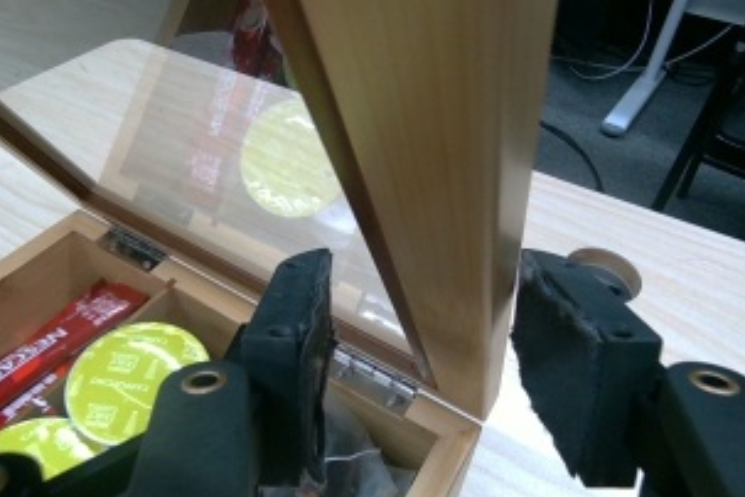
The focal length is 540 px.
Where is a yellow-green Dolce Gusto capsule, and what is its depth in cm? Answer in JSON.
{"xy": [124, 367], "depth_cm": 21.0}
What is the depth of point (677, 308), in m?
0.33
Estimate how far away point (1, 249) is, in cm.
35.9
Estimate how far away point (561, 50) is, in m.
1.93
